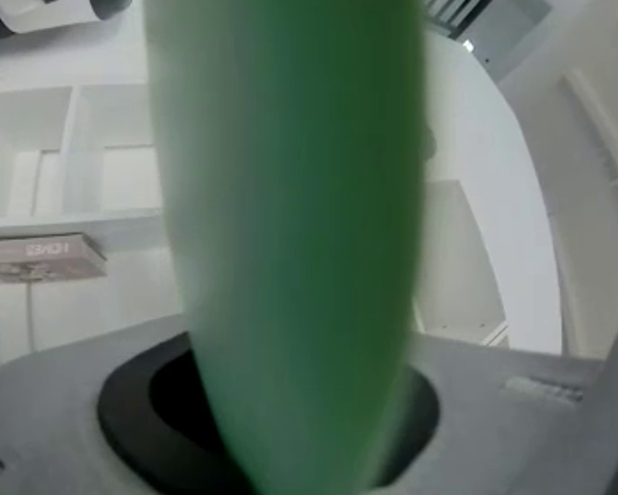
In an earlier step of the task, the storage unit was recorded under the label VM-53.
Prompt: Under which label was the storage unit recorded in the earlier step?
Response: Label VM-53.

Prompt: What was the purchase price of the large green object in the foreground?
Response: The price of the green object cannot be determined from the photo.

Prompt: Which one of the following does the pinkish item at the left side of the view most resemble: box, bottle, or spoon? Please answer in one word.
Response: Box

Prompt: Tell me how far into the scene the spot at (113, 293) sits, measured from the camera. Give it in inches. Number only.
Response: 20

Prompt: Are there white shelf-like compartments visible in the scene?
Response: Yes, there are.

Prompt: Quick one: depth of the point near (29, 256)? Give it in inches. Number only.
Response: 12

